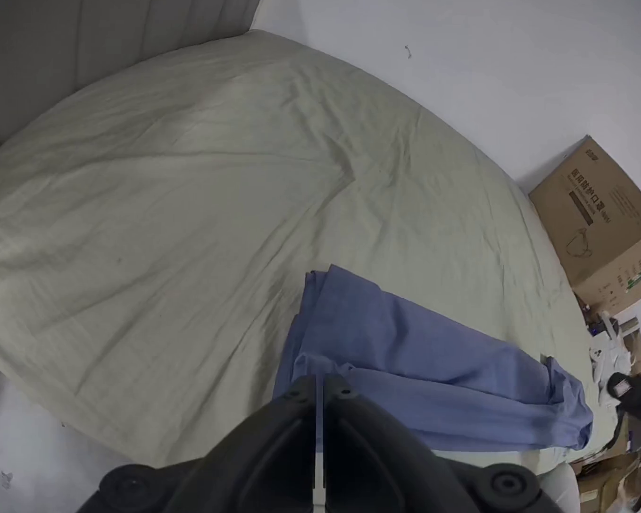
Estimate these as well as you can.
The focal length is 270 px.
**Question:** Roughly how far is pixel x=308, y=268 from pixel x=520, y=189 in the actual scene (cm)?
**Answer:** Approximately 128.3cm

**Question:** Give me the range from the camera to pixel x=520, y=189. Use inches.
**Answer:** Approximately 40.5in

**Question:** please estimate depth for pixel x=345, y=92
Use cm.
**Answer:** Approximately 59.6cm

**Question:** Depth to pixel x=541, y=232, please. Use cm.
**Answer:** Approximately 81.6cm

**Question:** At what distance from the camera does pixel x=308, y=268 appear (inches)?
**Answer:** Approximately 9.8in

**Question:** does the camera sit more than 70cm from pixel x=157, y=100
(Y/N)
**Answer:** N

